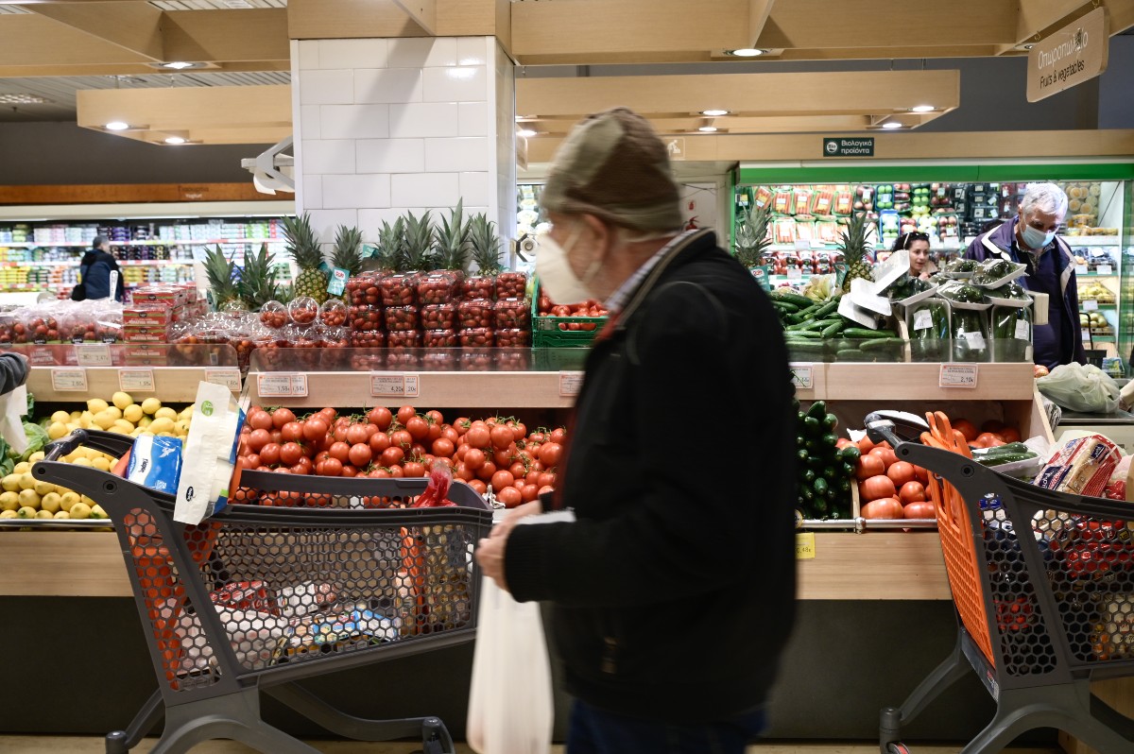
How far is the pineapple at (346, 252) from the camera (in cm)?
464.5
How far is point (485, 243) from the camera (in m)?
4.500
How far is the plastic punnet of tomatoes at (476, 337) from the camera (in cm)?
405.9
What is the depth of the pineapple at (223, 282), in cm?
440.2
